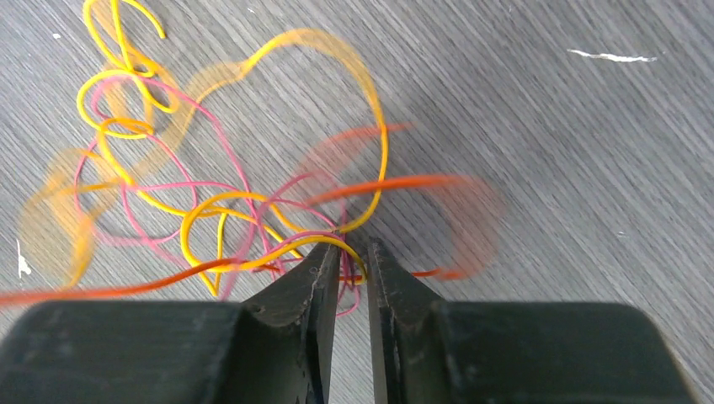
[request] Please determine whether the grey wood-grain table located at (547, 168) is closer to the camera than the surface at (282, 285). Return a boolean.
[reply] false
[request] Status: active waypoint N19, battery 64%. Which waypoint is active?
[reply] The active waypoint is N19.
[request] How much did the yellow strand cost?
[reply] The photo can't show what the yellow strand cost.
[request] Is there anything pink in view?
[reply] Yes, there is a thin pink strand in view.
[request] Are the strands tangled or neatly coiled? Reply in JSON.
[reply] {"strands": "tangled"}
